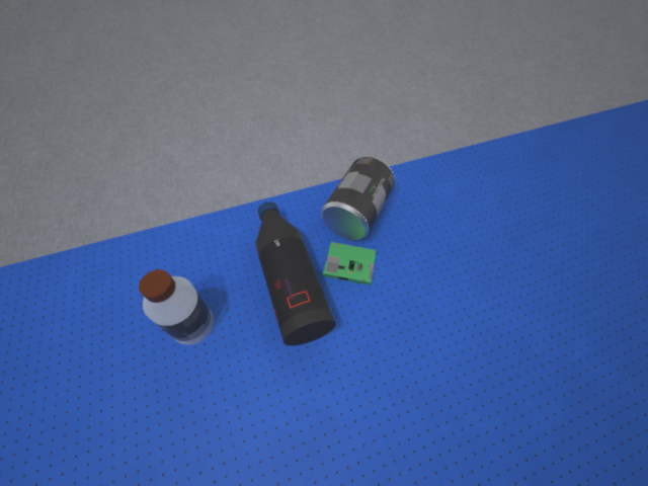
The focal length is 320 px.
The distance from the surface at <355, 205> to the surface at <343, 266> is 8.7 cm.
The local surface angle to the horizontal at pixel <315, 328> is 90 deg.
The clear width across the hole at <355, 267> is 1.9 cm.
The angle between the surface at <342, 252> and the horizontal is 0 deg.
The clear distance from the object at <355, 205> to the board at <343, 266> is 0.9 cm.
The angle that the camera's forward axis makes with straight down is 34 deg.
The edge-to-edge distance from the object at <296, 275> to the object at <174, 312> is 7.5 cm.
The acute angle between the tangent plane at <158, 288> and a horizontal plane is 1 deg.
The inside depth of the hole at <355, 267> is 0.4 cm.
